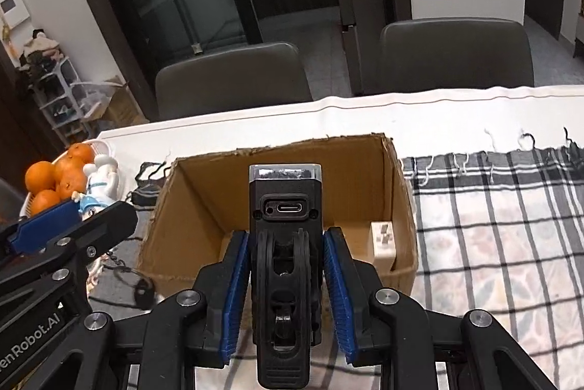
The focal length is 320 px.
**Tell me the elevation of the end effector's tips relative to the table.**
About 22.5 cm

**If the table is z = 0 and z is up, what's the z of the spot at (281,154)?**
About 13.2 cm

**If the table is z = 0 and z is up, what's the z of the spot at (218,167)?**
About 12.6 cm

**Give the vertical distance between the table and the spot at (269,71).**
About 7.0 cm

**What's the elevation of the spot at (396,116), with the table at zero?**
About 0.0 cm

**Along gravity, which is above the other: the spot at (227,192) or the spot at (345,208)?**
The spot at (227,192)

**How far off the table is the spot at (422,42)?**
About 7.6 cm

